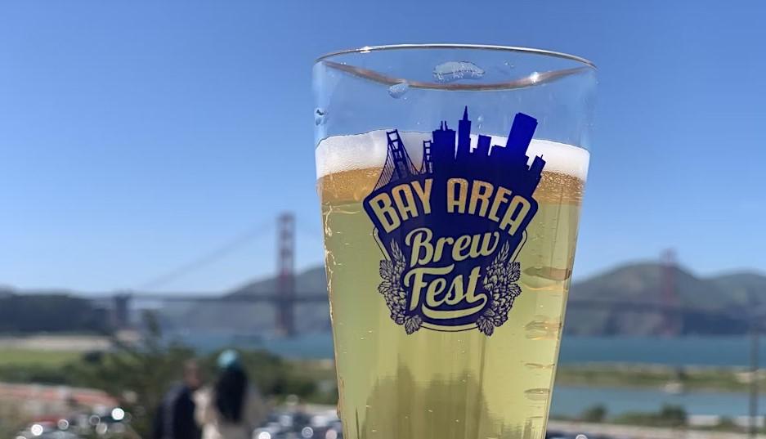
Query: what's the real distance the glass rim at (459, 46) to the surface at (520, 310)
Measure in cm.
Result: 8.4 centimetres
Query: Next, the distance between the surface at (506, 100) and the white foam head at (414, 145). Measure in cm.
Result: 3.2 centimetres
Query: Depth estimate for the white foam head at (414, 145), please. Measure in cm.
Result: 38.2 centimetres
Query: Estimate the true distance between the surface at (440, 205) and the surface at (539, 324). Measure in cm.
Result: 5.0 centimetres
